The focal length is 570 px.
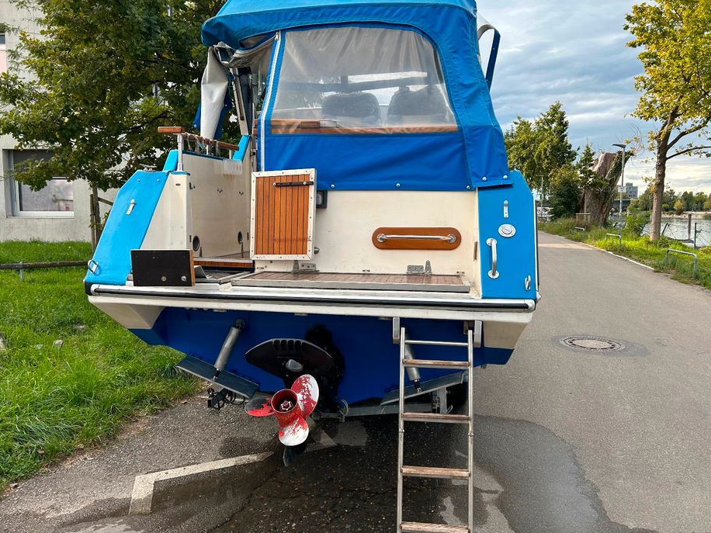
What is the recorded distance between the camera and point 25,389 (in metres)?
4.53

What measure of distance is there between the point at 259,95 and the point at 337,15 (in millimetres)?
1237

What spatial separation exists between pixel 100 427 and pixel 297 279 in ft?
7.07

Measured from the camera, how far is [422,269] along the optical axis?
378 cm

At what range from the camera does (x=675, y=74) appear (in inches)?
531

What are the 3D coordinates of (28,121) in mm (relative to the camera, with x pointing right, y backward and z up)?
(-4248, -7385, 1885)

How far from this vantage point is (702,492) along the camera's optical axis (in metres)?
3.66

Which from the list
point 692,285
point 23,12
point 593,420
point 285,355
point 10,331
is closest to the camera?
point 285,355

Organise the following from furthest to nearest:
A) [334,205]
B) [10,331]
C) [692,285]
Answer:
[692,285] → [10,331] → [334,205]

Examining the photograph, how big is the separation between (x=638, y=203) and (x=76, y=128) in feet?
79.0

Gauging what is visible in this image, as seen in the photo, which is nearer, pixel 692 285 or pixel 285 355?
pixel 285 355

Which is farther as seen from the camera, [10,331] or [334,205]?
[10,331]

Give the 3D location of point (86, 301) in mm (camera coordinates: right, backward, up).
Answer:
(-3603, -7620, -468)

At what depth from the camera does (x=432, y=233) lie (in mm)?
3773

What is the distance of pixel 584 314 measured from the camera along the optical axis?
29.2 feet

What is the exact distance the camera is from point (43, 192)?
14882mm

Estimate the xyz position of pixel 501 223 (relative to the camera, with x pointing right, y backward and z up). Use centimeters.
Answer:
(85, -327, 25)

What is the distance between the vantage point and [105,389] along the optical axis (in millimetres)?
4797

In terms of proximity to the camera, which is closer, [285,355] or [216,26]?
[285,355]

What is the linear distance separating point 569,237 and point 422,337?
23.1 metres

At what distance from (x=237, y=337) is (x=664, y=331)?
666 cm

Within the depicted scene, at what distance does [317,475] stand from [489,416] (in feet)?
5.89

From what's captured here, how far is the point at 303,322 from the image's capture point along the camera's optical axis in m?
3.47
